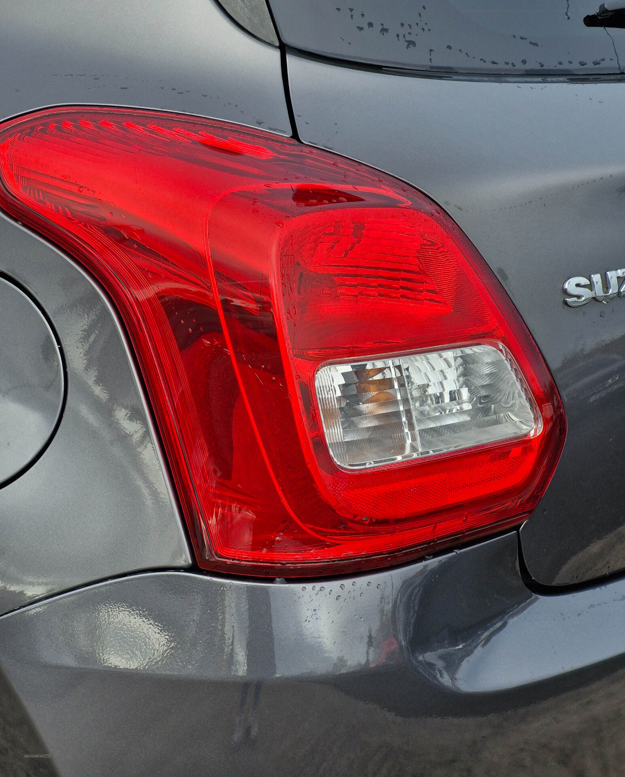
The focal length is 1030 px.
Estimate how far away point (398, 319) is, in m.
0.737
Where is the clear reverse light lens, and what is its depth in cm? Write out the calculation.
Position in the image: (422, 406)
Edge pixels: (321, 415), (526, 395)
Apparent span = sqrt((526 - 321)^2 + (415 - 395)^2) = 206 px
Physical span ≈ 14.8 cm
Depth = focal length * physical span / apparent span = 1030 * 14.8 / 206 = 74.0 cm
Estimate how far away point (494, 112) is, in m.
0.829
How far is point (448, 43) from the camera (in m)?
0.860
